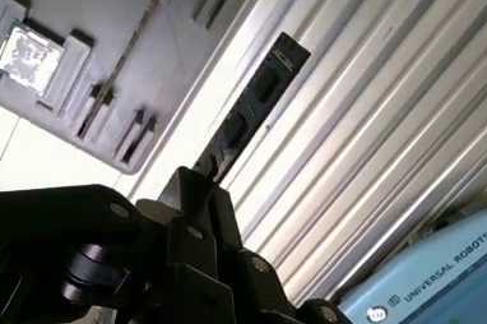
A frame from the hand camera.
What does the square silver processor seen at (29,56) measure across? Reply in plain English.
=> In reality, the square silver processor seen at (29,56) is 3.8 centimetres wide.
